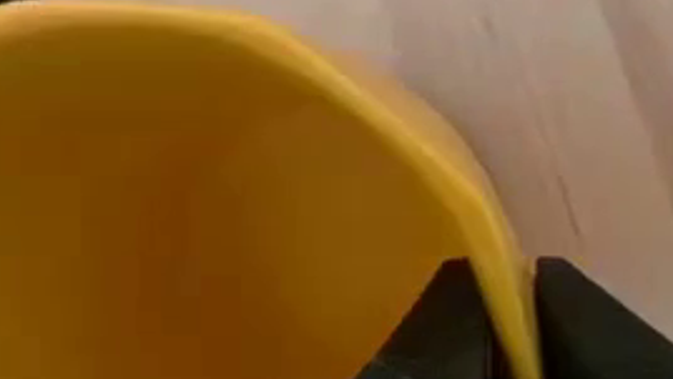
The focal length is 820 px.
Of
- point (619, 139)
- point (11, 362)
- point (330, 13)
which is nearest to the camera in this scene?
point (11, 362)

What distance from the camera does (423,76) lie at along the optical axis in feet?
0.61

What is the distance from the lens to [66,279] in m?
0.13

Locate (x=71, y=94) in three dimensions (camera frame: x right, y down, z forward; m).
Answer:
(-0.033, -0.012, 0.107)

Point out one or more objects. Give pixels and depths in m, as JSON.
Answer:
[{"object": "orange mug", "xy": [119, 272], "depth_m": 0.138}]

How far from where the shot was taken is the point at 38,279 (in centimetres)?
12.6

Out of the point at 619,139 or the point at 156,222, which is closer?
the point at 156,222

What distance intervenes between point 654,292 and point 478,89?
58mm

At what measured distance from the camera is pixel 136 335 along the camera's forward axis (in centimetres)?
14.0

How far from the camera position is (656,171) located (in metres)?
0.16

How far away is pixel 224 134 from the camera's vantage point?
0.444ft

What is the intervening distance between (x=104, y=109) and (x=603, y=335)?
72 millimetres

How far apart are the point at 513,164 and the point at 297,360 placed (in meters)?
0.07

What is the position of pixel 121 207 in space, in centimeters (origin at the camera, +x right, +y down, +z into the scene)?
(-3.3, 0.3, 13.3)

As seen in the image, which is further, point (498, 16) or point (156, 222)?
point (498, 16)

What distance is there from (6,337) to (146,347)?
0.079ft

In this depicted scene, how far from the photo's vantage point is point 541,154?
0.573 feet

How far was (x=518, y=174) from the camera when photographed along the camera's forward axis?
0.18 metres
